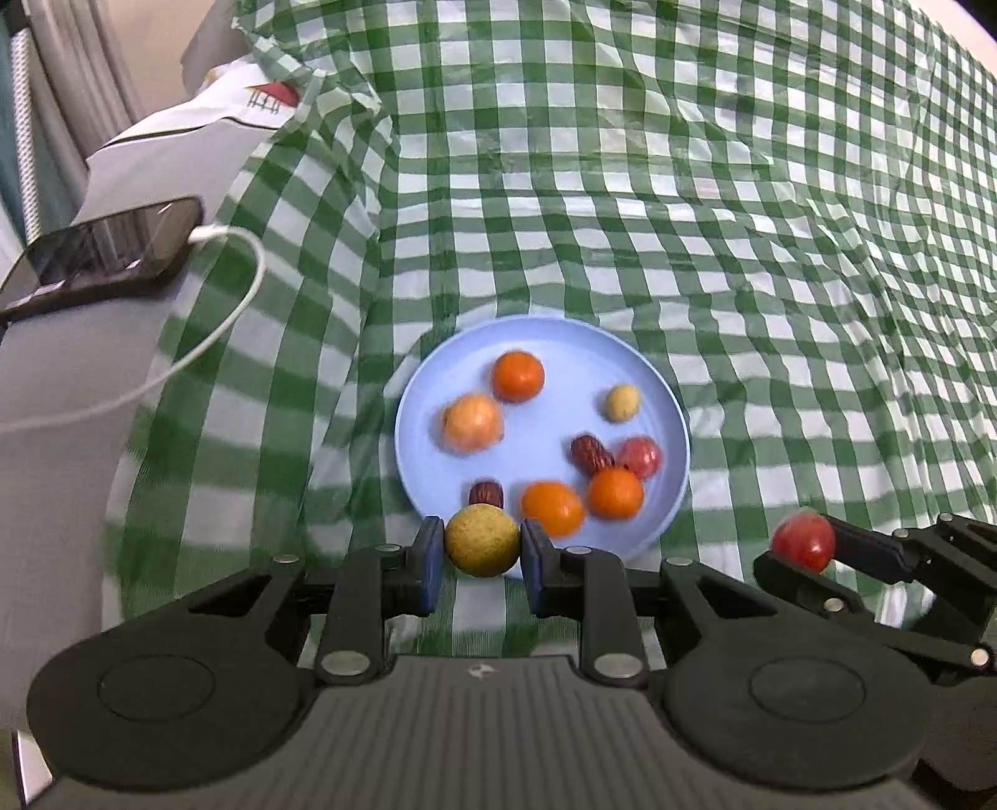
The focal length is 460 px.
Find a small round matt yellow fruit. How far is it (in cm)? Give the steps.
Pixel: (483, 535)
Opposite edges: (482, 503), (482, 576)
Size in pixels = 576 - 503 = 73 px
Actual size ≈ 2.2 cm
Distance = focal length * actual size / size in pixels = 460 * 2.2 / 73 = 13.9 cm
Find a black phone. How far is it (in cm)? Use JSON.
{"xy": [126, 254], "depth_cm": 19.2}
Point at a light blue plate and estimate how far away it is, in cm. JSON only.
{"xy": [583, 358], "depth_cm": 35.4}
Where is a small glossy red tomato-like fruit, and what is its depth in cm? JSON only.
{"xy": [804, 538], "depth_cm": 15.0}
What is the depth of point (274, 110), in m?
0.32
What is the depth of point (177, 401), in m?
0.20
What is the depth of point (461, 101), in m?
0.46
